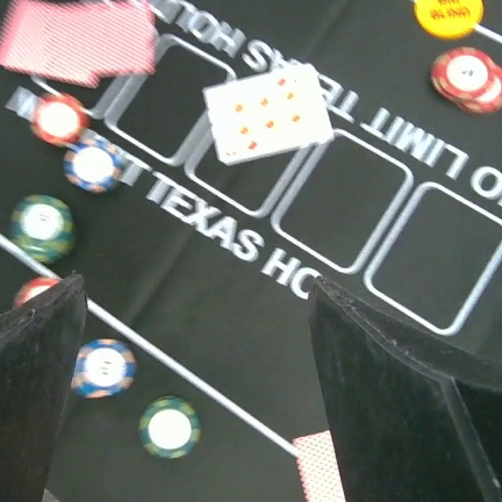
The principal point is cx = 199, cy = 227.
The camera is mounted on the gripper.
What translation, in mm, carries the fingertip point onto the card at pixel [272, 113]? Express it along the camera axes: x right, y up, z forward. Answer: (59, 110, 209)
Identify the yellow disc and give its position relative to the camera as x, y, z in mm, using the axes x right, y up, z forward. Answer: (195, 176, 352)
